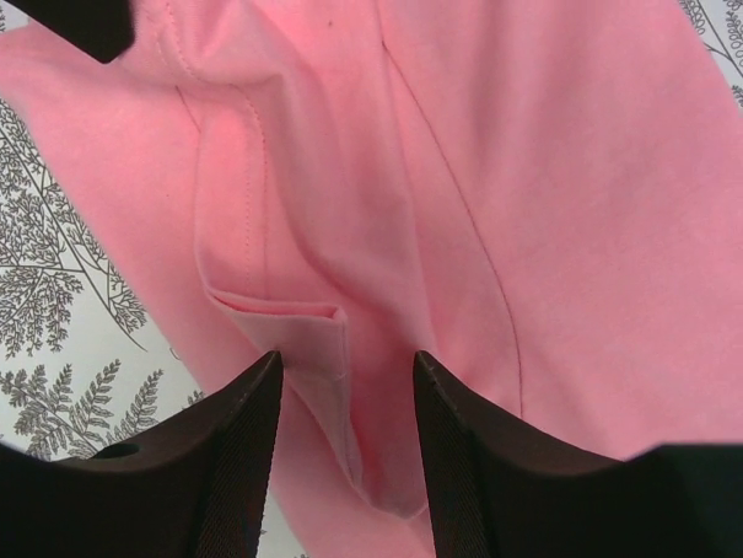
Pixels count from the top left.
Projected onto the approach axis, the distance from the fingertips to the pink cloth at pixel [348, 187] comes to 4.8 cm.
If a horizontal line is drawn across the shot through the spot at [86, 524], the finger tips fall above it.
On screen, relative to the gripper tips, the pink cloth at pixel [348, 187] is higher.
